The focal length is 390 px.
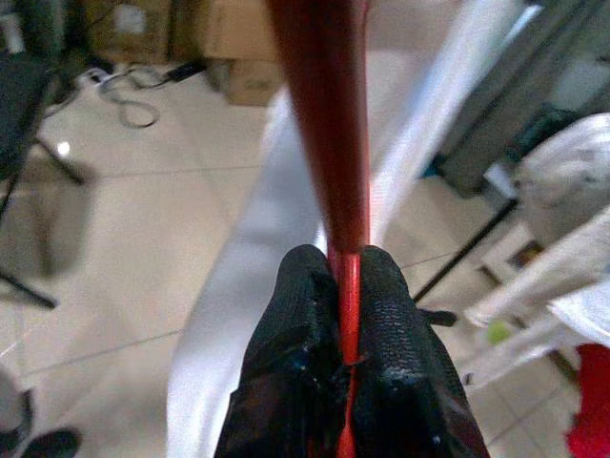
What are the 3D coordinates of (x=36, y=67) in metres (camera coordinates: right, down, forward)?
(-0.584, -0.347, 0.849)

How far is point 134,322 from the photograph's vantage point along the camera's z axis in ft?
3.02

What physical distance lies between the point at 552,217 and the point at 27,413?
2.892 feet

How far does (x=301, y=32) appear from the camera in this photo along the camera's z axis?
6.2 centimetres

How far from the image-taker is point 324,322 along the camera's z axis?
6.4 cm

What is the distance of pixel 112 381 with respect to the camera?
2.722ft

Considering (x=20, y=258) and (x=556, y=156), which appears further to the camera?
(x=20, y=258)

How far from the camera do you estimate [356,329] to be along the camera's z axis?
0.210 ft

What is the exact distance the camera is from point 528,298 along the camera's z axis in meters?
0.59

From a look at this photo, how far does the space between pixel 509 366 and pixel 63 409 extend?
88.6 centimetres

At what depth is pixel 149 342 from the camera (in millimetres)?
899

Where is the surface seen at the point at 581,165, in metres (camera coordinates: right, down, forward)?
(0.429, -0.091, 0.582)

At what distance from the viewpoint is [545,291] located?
0.58m

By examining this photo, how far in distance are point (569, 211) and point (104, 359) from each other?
956mm

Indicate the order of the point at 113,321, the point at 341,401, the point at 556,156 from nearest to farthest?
1. the point at 341,401
2. the point at 556,156
3. the point at 113,321

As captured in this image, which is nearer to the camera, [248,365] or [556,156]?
[248,365]

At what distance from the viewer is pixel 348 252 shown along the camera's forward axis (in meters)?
0.07

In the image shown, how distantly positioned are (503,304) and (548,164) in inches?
9.88

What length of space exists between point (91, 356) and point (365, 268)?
3.125 feet

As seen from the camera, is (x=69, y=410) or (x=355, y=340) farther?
(x=69, y=410)

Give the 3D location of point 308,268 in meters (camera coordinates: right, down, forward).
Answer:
(0.001, 0.008, 0.072)

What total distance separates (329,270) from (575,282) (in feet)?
2.12

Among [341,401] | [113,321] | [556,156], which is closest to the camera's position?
[341,401]
